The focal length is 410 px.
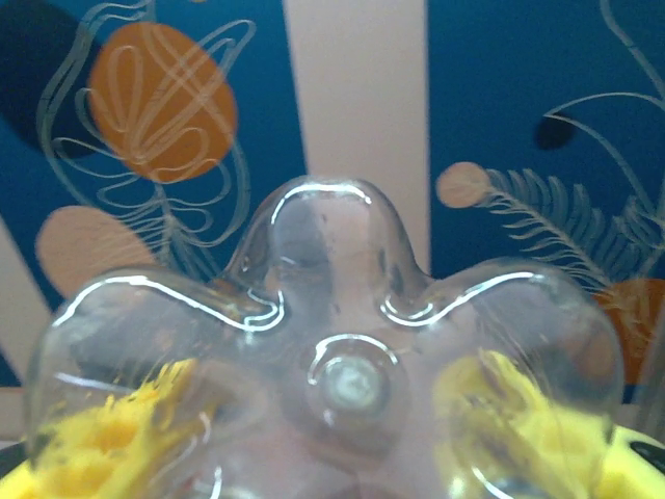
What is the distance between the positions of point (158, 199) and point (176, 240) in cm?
5.5

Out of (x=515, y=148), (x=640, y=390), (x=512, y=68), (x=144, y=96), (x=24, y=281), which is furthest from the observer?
(x=24, y=281)

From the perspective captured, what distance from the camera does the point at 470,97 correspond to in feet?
1.232

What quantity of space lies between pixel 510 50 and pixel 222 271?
38.8 centimetres

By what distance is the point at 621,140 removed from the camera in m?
0.373

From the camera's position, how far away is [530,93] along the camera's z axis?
36.7cm

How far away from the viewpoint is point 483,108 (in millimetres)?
379

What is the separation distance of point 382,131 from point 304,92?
0.085 m

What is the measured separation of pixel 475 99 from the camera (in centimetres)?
37.6

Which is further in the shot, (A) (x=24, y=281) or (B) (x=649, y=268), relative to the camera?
(A) (x=24, y=281)

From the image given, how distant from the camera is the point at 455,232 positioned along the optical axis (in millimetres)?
440

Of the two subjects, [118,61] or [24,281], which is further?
[24,281]

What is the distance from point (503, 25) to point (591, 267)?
0.872ft

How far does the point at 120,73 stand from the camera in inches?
16.37

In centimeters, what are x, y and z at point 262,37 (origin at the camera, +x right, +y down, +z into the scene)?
(-6.4, -19.8, 38.1)

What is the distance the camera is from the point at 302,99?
1.312ft

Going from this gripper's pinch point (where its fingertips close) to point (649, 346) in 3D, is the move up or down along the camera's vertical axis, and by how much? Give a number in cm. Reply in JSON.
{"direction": "down", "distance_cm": 8.0}

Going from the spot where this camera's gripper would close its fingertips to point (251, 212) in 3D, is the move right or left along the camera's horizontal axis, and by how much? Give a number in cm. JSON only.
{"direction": "left", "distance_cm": 9.1}

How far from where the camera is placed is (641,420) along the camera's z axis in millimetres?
510

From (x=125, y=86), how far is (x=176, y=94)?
56 mm

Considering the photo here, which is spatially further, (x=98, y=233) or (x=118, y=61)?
(x=98, y=233)

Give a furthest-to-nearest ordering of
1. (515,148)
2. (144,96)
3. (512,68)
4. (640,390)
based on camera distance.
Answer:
(640,390)
(144,96)
(515,148)
(512,68)

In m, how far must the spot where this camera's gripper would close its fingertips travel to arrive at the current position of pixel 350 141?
0.348

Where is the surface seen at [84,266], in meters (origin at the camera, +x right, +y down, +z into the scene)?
(-0.327, 0.023, 0.538)

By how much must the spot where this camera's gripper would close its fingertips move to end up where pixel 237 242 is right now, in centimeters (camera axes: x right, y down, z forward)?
(-11.2, -4.2, 39.4)

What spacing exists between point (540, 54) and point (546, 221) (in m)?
0.162

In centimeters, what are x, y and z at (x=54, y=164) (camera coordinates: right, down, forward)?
(-32.4, -9.9, 47.5)
